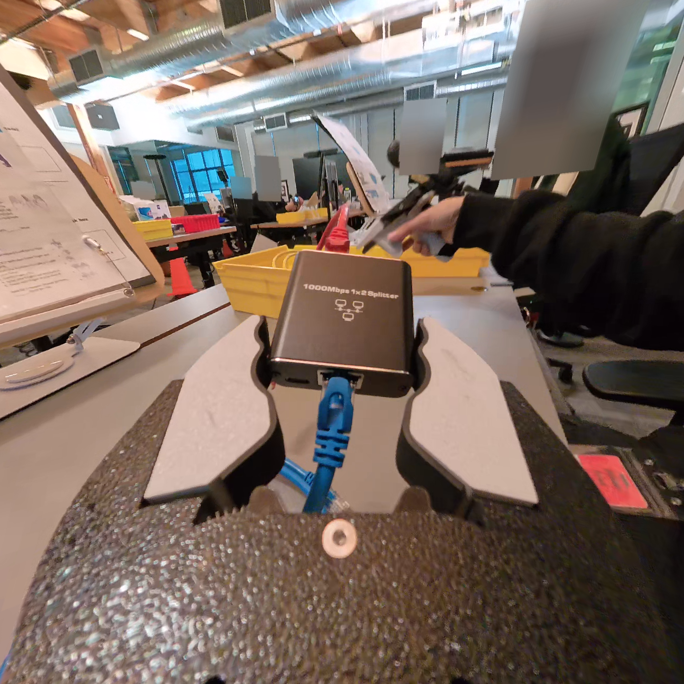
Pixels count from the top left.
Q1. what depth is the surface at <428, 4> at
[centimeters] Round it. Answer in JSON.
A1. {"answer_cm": 345}

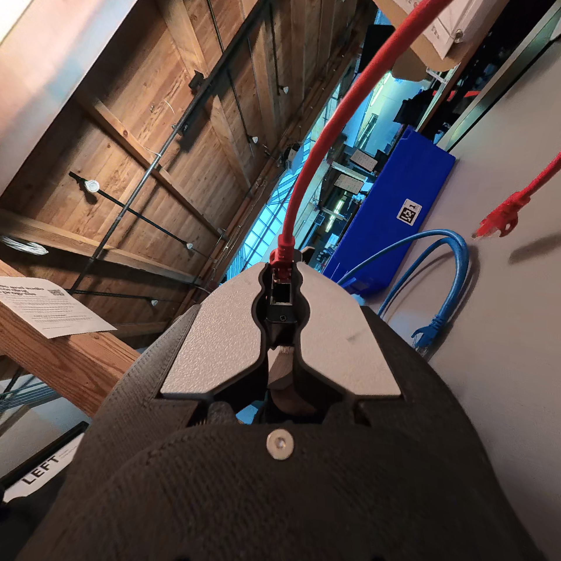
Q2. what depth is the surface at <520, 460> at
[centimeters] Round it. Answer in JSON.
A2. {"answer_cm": 10}

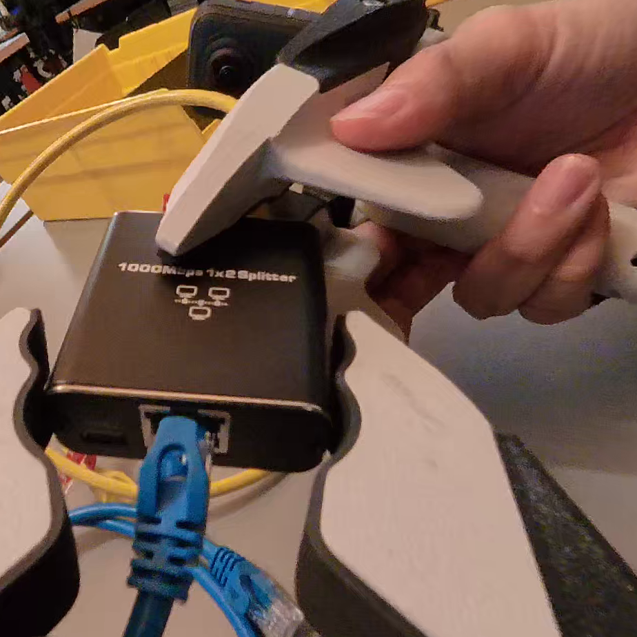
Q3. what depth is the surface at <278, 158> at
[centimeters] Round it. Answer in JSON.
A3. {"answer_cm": 13}

